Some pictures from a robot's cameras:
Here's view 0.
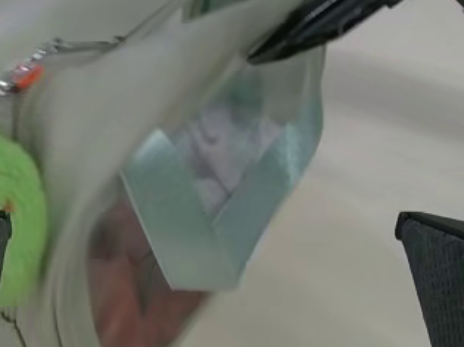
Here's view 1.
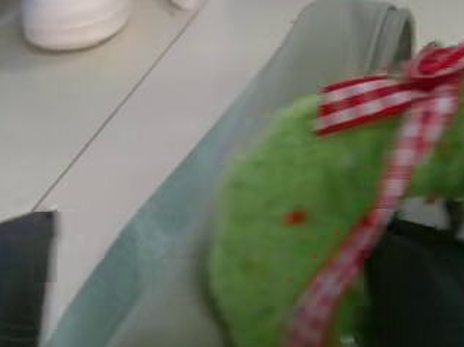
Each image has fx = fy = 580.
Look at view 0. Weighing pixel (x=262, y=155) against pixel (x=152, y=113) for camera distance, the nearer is pixel (x=152, y=113).
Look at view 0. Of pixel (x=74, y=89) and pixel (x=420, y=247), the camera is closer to pixel (x=420, y=247).
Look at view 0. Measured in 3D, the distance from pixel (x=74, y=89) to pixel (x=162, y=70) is 0.03 metres.
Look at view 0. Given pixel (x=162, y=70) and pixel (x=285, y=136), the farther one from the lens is pixel (x=285, y=136).
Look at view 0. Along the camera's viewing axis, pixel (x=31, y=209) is 0.16 metres out.
